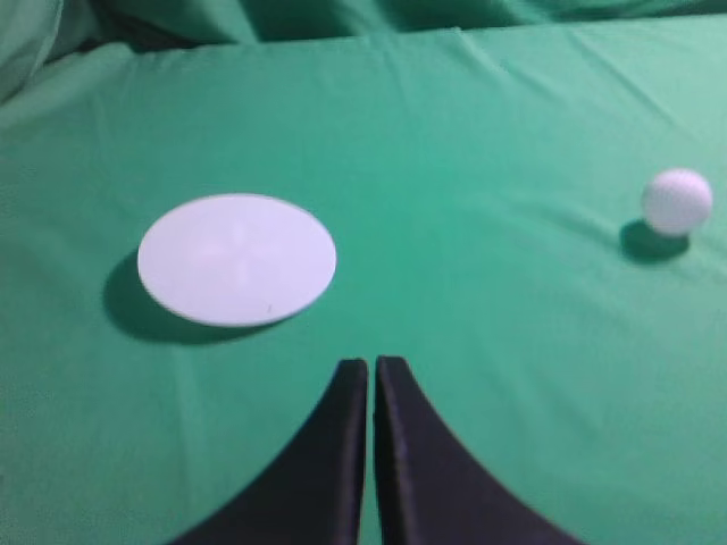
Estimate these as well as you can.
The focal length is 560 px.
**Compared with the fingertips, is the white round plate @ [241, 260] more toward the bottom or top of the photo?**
top

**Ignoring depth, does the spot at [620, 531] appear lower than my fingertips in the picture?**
yes

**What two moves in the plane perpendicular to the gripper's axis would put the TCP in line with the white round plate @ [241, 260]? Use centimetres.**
left 8.0, then down 5.6

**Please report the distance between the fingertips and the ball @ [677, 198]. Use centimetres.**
29.4

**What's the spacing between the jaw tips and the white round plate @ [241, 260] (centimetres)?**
24.2

